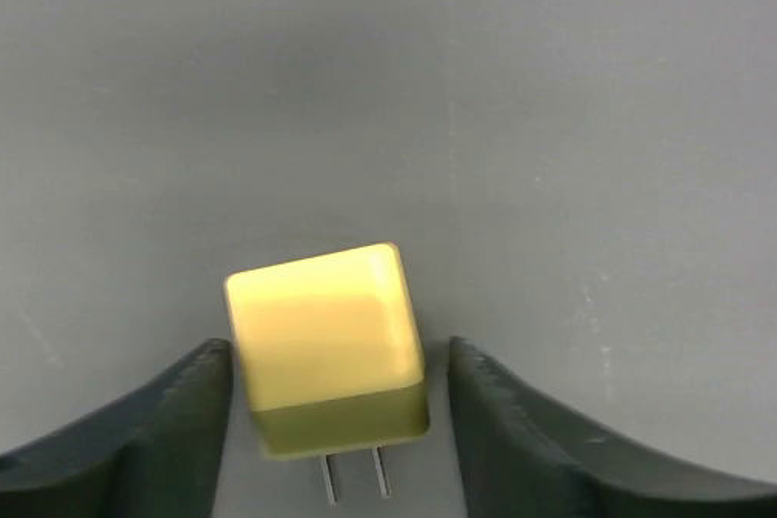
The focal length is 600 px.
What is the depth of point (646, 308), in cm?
14.5
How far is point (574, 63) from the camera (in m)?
0.142
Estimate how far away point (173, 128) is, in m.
0.158
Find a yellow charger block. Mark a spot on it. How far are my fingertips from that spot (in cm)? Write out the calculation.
Where the fingertips would meet: at (337, 355), depth ≈ 14.9 cm
Yellow charger block: at (323, 323), depth ≈ 12.9 cm
Ahead = object depth - fingertip depth = 12.9 - 14.9 = -2.0 cm
Right of the fingertips ≈ -0.3 cm
Down from the fingertips ≈ -0.9 cm
Straight-line distance = √(ahead² + right² + down²) = √((-2.0)² + (-0.3)² + (-0.9)²) = 2.2 cm
